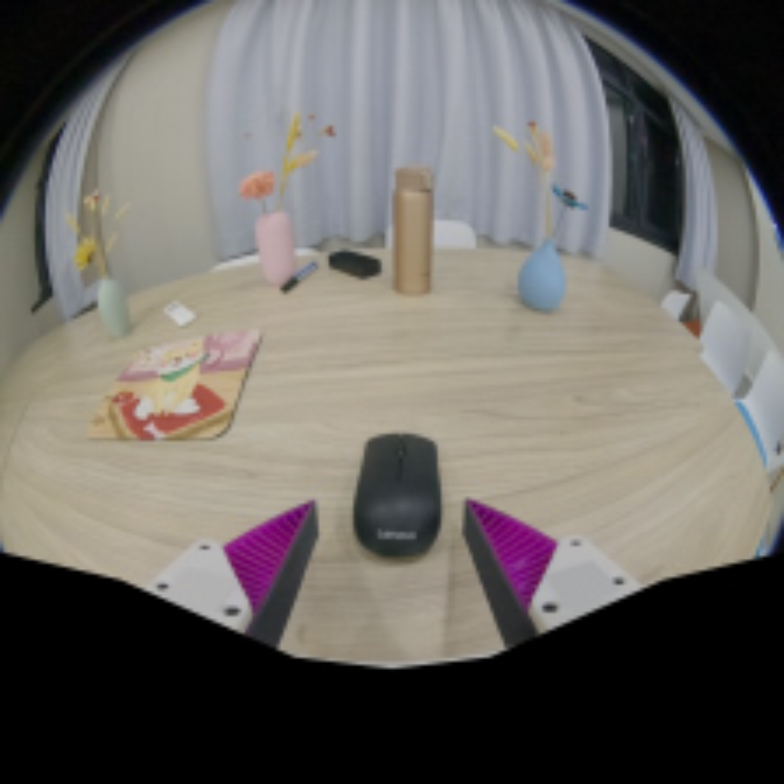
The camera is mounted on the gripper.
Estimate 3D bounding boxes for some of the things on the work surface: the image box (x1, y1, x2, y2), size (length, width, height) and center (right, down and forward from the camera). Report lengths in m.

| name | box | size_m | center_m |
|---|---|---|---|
| black computer mouse | [354, 434, 441, 556] | [0.094, 0.055, 0.035] | [0.005, 0.071, 0.206] |

